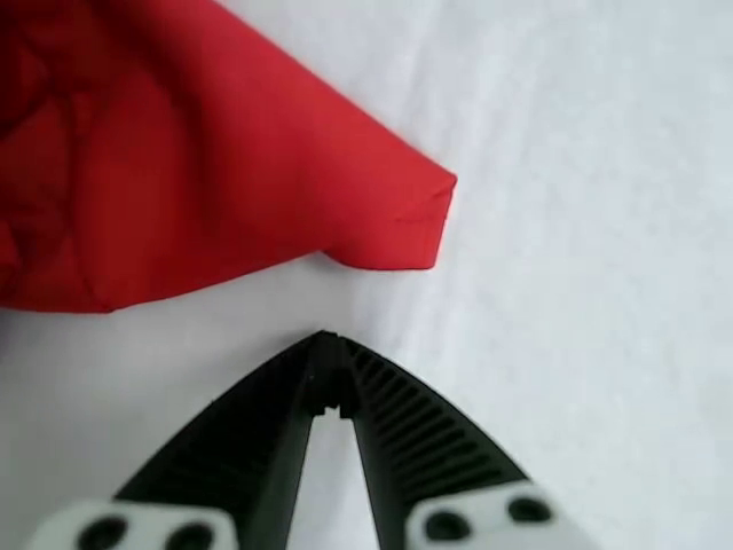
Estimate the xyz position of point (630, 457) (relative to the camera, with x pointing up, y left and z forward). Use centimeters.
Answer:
(-4.7, -6.8, 13.4)

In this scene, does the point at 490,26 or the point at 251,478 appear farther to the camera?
the point at 490,26

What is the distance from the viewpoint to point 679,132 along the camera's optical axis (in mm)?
116

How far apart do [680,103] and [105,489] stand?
0.586 ft

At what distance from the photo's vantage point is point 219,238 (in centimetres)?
12.0

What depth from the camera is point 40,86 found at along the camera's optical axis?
11.7 cm

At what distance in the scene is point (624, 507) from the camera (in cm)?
13.4

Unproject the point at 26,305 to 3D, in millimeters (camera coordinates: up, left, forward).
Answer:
(-7, 82, 126)

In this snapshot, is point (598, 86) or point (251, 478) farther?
point (598, 86)

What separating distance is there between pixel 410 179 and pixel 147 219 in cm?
6.1

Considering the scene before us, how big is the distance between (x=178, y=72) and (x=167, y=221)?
0.107 ft

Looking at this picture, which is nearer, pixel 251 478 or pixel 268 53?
pixel 251 478

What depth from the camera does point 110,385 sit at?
0.14m

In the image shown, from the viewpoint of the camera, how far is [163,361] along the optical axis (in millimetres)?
141

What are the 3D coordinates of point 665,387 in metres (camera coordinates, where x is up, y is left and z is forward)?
(-0.028, -0.075, 0.130)

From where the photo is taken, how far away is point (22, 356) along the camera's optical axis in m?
0.14

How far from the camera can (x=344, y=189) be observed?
4.60 inches

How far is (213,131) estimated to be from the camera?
0.368 feet

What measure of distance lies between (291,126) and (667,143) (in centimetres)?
8.4

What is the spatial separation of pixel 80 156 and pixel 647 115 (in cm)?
12.8

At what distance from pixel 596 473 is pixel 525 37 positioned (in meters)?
0.11
